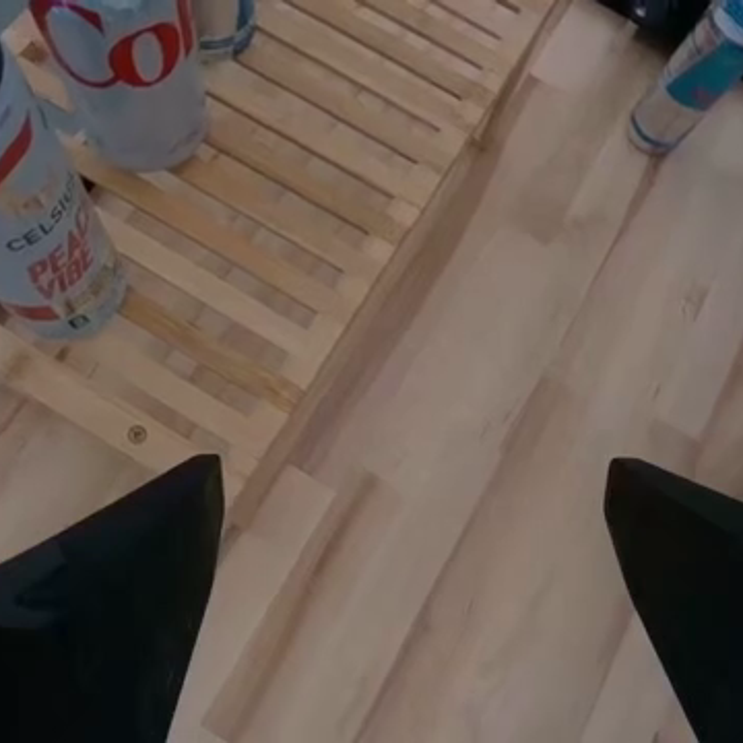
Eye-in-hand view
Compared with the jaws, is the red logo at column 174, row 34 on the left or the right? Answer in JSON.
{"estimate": "left"}
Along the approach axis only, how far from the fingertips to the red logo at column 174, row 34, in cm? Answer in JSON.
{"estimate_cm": 21.4}
